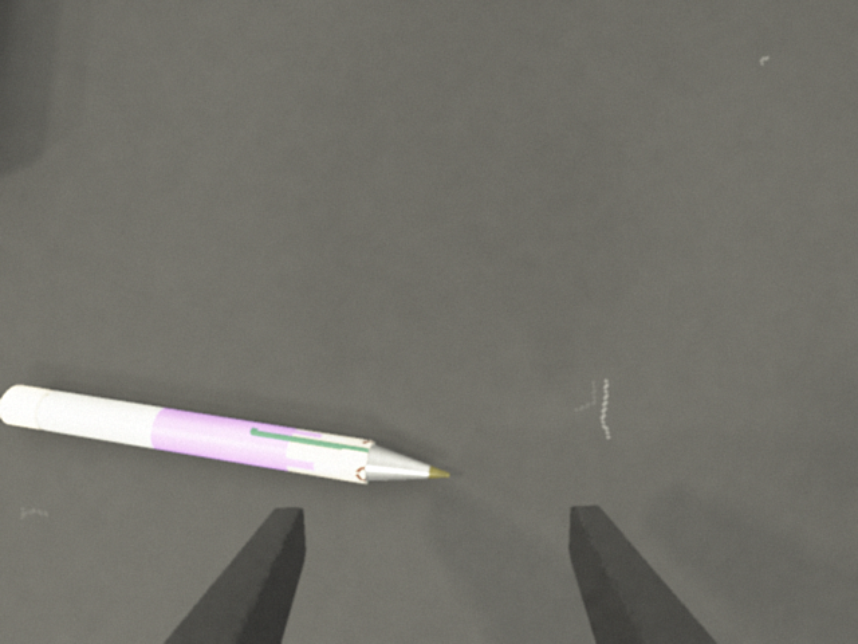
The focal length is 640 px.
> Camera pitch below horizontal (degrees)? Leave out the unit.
68
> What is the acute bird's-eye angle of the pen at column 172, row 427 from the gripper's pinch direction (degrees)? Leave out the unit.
10
